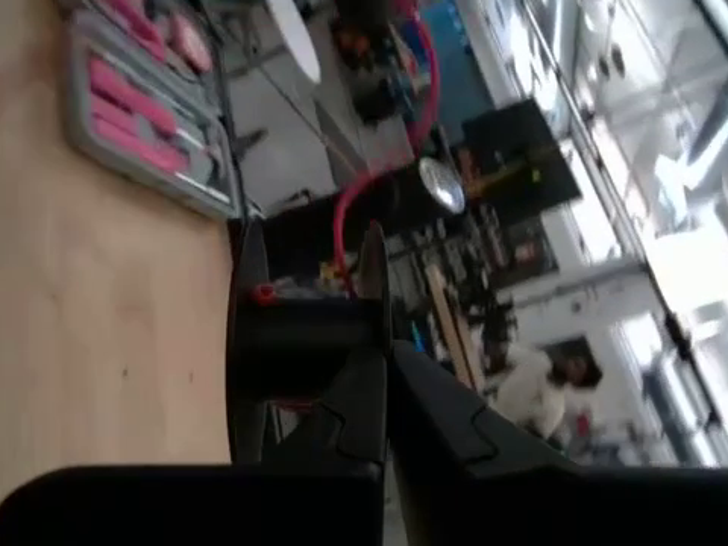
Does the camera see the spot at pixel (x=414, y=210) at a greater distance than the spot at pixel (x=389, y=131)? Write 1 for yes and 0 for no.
0

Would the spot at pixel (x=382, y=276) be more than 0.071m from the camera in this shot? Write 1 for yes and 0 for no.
1

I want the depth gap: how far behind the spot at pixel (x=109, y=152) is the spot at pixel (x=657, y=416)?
3.58m.

